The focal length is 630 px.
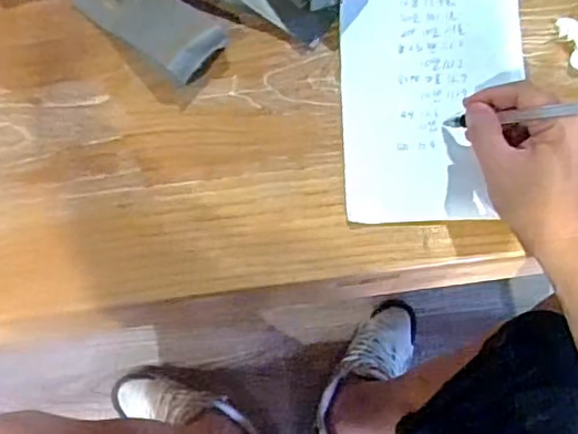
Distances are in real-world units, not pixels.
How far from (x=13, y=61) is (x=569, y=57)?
0.46m

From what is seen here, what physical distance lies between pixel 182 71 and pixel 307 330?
77.0 cm

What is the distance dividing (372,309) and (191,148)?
2.455 ft

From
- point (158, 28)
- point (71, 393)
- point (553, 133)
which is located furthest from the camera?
point (71, 393)

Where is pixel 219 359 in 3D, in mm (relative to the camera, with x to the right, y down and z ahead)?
(-130, 270, 1196)

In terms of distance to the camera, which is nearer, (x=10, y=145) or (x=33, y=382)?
(x=10, y=145)

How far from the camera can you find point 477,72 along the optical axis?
513 millimetres

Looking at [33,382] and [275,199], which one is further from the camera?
[33,382]

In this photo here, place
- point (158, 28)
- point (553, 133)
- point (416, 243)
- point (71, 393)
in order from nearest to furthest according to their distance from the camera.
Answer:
point (553, 133)
point (416, 243)
point (158, 28)
point (71, 393)

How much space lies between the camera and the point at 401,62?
518 millimetres

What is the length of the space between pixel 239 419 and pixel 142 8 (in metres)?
0.68

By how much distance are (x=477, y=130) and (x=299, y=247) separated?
6.14 inches

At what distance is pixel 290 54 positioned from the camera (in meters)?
0.53

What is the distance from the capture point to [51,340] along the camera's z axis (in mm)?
1145

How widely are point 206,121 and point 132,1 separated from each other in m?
0.12

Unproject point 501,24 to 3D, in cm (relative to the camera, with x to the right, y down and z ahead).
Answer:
(17.7, -16.0, 52.3)

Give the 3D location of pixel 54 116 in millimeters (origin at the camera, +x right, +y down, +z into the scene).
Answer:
(-183, -78, 524)

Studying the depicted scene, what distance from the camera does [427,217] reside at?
0.48 meters

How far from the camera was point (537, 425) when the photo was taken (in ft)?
1.86

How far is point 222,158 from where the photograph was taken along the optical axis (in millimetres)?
505

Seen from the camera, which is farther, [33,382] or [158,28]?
[33,382]

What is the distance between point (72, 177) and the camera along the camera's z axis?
0.50 meters

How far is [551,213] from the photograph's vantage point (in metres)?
0.41
